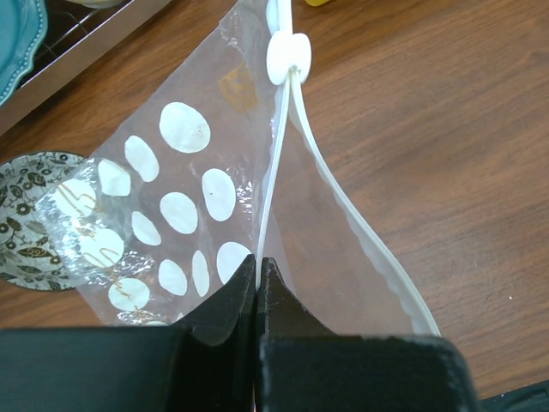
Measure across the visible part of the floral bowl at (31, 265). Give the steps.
True span ≈ 11.2 cm
Edge pixels: (30, 289), (43, 152)
Span in pixels = √((43 - 30)² + (289 - 152)²) = 138 px
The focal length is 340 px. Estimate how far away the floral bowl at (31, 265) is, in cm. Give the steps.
Distance from the camera = focal length × true span / span in pixels = 340 × 11.2 / 138 = 27.6 cm
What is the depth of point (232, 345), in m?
0.063
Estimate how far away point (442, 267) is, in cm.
28.6
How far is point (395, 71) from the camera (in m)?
0.301
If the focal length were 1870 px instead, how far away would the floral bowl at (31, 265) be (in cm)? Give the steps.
Distance from the camera = focal length × true span / span in pixels = 1870 × 11.2 / 138 = 151.8 cm
